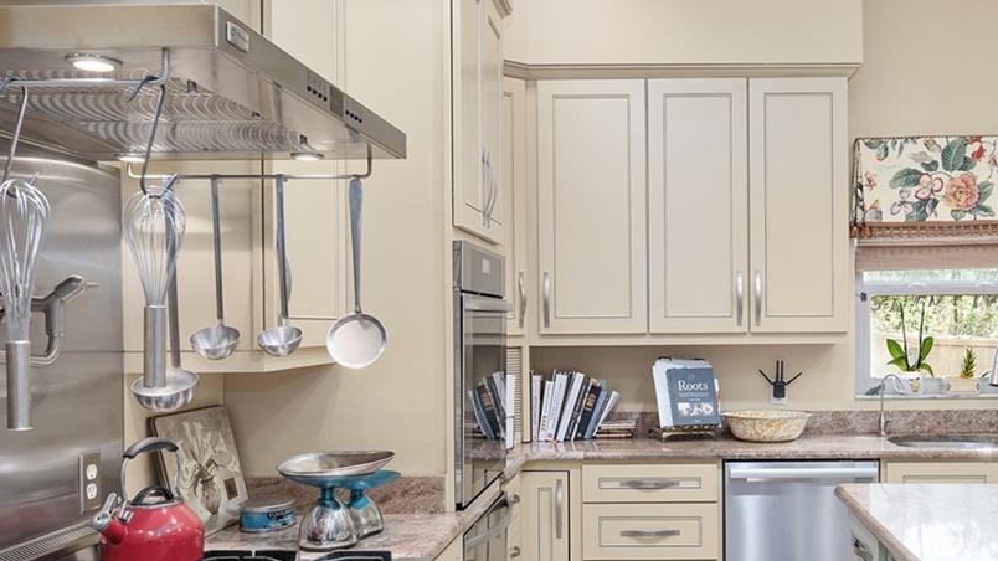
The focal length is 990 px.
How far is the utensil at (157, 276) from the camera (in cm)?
122.4
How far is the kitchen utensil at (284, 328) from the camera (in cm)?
208.2
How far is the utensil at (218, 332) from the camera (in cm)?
208.4
